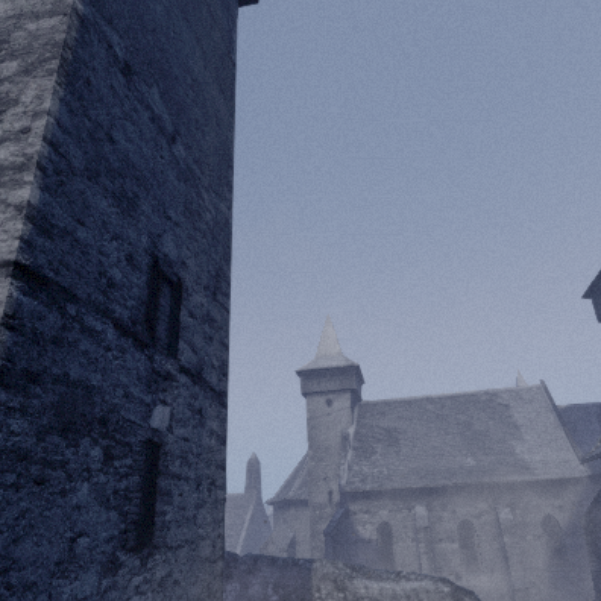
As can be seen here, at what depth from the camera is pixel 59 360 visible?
319 cm

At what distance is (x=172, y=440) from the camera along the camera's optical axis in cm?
444

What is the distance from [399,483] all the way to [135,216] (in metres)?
25.7

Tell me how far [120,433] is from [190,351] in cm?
147

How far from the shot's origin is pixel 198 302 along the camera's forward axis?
17.8ft

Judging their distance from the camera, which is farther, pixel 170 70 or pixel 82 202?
pixel 170 70

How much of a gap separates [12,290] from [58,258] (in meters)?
0.48

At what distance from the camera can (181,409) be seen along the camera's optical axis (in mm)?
4693

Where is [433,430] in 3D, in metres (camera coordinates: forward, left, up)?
(29.82, -8.41, -8.27)

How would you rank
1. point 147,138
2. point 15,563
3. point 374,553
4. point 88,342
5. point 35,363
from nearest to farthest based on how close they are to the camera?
point 15,563 < point 35,363 < point 88,342 < point 147,138 < point 374,553

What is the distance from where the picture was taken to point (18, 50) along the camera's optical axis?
12.6ft

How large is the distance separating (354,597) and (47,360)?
868 cm

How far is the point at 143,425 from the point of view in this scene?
13.2 ft

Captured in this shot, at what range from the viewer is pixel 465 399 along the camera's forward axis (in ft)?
104

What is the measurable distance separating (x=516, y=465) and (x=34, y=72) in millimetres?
28601

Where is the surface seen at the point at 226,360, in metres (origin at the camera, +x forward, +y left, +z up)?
(6.02, 0.90, -0.77)

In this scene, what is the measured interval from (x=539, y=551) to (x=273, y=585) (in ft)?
66.5

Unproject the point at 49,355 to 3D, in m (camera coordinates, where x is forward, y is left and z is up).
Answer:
(3.11, 1.57, -0.36)

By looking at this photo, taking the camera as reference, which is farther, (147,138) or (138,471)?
(147,138)

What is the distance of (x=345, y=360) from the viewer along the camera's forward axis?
33629mm

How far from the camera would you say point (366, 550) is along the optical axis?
84.6 feet

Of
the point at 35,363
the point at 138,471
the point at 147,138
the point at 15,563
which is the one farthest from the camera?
the point at 147,138
